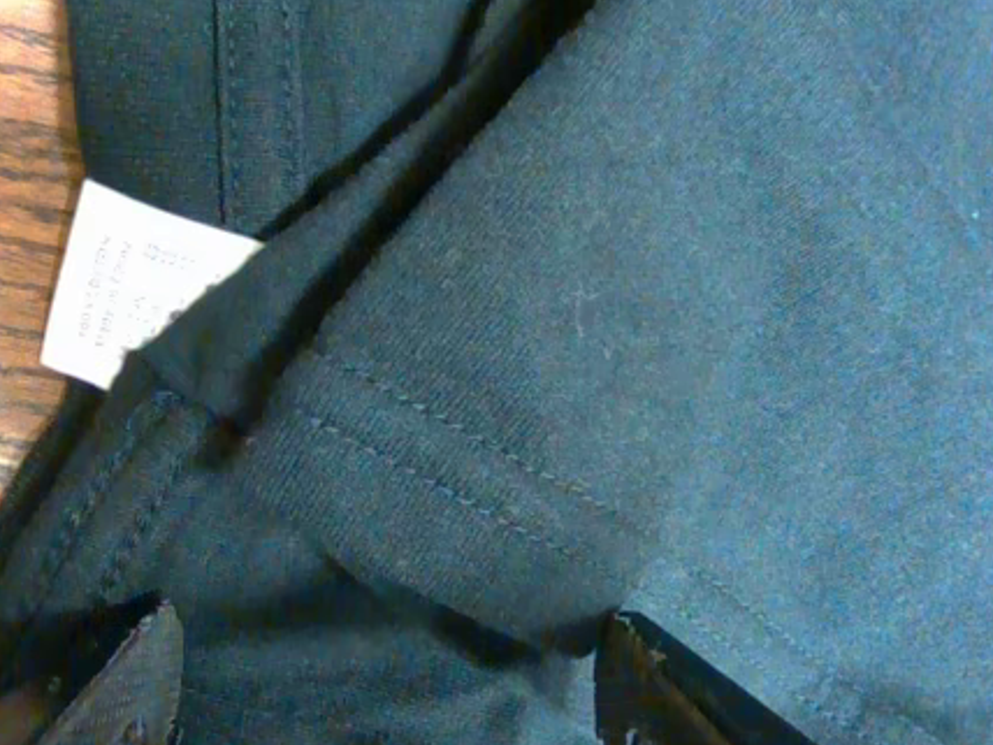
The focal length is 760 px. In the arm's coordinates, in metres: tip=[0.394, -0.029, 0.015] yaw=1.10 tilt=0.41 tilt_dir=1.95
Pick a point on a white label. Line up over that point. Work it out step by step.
White label: pixel (147, 256)
Where the gripper would land: (358, 586)
Gap right in the image: about -0.029 m
Gap up in the image: about 0.047 m
Image right, in the arm's axes = (cos(yaw), sin(yaw)) = (cos(1.10), sin(1.10)) = (0.454, 0.891)
Image up, in the arm's axes = (-sin(yaw), cos(yaw)) = (-0.891, 0.454)
Move = gap right * image right + gap up * image up = -0.029 * (0.454, 0.891) + 0.047 * (-0.891, 0.454) = (-0.055, -0.005) m
Target = tip + move = (0.394, -0.029) + (-0.055, -0.005) = (0.339, -0.034) m
Length of the move = sqrt((-0.055)^2 + (-0.005)^2) = 0.055 m
Lined up already (within 0.02 m)? 0.055 >= 0.02, so no
